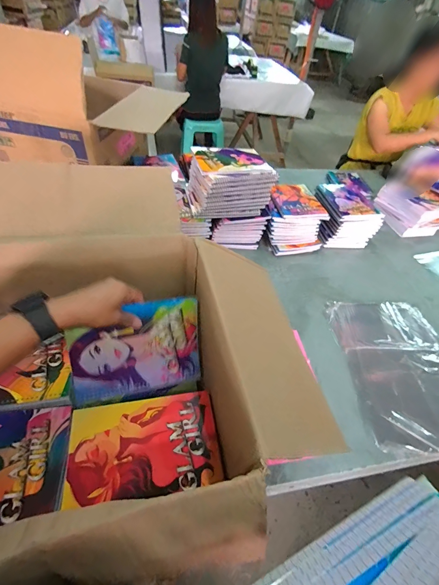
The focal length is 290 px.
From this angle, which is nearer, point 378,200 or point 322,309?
point 322,309

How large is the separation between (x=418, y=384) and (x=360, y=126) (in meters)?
1.375

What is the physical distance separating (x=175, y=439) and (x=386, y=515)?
0.268 metres

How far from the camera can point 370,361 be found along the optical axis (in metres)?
0.665

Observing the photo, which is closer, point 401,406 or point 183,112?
point 401,406

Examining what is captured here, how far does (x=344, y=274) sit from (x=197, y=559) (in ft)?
2.588

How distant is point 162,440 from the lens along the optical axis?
40.7 cm

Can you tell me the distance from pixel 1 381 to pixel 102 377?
0.465ft

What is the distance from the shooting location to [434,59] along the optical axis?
1.229m

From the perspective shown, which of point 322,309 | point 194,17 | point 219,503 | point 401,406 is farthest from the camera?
point 194,17

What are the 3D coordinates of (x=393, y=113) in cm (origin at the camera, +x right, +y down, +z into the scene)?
(80.9, -83.5, 133.8)

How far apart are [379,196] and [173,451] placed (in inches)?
46.34

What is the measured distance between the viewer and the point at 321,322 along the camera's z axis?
29.28 inches

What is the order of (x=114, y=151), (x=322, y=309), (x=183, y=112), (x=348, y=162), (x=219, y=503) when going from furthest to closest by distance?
(x=183, y=112) → (x=348, y=162) → (x=114, y=151) → (x=322, y=309) → (x=219, y=503)

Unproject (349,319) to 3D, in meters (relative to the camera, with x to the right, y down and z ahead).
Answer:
(0.343, 0.071, 0.759)

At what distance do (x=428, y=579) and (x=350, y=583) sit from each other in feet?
0.154

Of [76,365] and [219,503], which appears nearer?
[219,503]

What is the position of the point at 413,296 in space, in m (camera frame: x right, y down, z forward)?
(0.558, 0.011, 0.829)

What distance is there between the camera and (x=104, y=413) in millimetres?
423

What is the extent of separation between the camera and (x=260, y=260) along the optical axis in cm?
88.1

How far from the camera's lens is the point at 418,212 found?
3.324 feet

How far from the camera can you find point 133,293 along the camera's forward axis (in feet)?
1.405

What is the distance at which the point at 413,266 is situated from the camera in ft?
3.092
